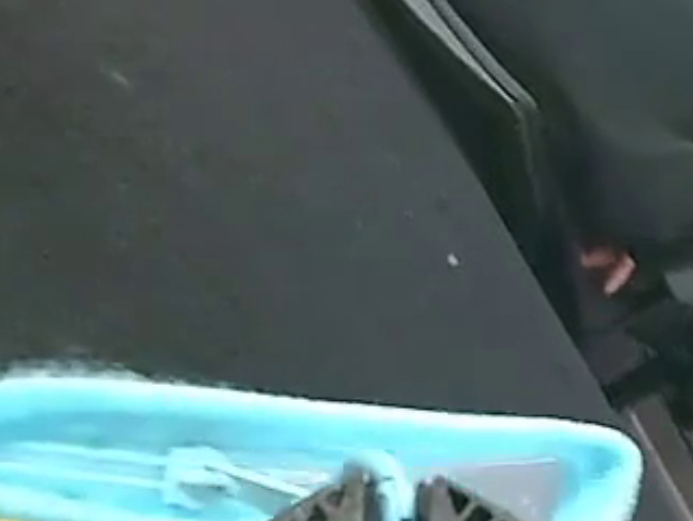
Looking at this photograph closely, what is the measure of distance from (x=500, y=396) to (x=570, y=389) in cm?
4.7

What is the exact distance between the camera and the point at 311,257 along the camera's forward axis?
0.45 metres

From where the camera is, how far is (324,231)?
18.19 inches

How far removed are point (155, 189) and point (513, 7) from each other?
0.27m

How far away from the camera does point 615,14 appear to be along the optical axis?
1.915 feet

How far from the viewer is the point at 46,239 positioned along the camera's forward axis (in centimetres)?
39.2

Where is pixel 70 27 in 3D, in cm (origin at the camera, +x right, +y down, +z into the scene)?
(-11.5, -9.8, 45.3)

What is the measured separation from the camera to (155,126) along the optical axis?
0.45m

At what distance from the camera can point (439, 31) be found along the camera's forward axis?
22.21 inches

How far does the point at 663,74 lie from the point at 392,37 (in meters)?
0.17

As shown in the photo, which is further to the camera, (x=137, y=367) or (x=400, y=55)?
(x=400, y=55)

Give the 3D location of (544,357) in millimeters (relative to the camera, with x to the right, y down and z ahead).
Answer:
(99, 49, 486)

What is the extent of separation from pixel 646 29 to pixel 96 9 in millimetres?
312

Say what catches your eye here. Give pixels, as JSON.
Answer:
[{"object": "pouch", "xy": [116, 446]}]

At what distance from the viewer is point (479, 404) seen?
44.9 centimetres

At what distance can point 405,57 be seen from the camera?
55.9 centimetres
